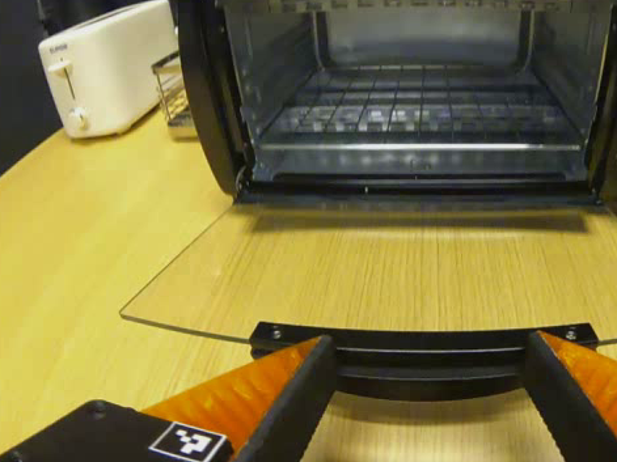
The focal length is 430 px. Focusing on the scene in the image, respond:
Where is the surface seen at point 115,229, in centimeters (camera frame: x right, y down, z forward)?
(-16.6, 0.5, 33.1)

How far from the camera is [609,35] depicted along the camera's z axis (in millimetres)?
161

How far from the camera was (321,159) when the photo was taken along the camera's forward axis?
0.297 metres

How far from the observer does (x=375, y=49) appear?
41.1 centimetres

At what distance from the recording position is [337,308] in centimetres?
23.9

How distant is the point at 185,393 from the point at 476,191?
224 millimetres

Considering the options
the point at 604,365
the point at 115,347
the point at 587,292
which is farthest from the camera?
the point at 115,347

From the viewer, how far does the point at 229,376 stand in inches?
5.01

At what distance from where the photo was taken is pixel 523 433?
0.153 meters

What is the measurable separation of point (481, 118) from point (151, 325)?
297mm

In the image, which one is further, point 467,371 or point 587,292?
point 587,292

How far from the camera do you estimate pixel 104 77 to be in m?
0.417

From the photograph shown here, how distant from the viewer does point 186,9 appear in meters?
0.208

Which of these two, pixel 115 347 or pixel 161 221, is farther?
pixel 161 221

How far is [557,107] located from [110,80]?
0.471 metres

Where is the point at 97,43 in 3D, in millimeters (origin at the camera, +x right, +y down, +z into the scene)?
(-259, -216, 389)

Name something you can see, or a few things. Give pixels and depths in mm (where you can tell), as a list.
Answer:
- wooden desk (36, 278)
- electric oven (442, 81): 370 mm

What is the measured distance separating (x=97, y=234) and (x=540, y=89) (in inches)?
16.45
